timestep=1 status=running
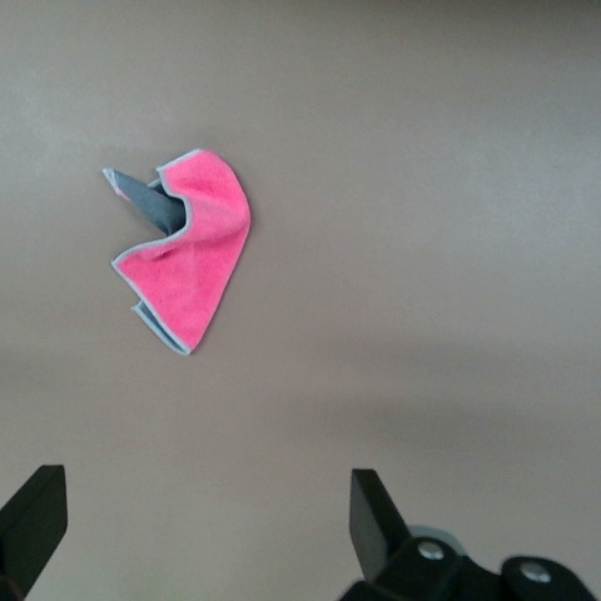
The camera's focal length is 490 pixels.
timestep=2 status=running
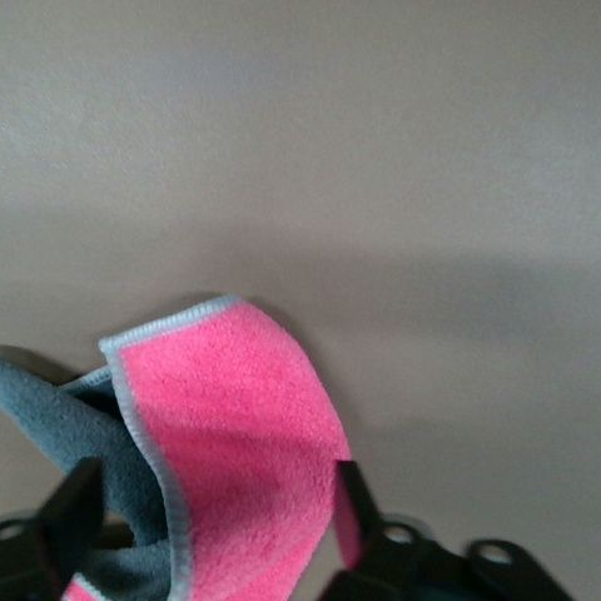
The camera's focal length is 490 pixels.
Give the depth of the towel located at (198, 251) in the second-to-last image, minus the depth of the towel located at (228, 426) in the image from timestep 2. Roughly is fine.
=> 35 centimetres.
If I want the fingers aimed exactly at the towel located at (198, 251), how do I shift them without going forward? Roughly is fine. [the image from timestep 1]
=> Left 4 centimetres; up 7 centimetres.
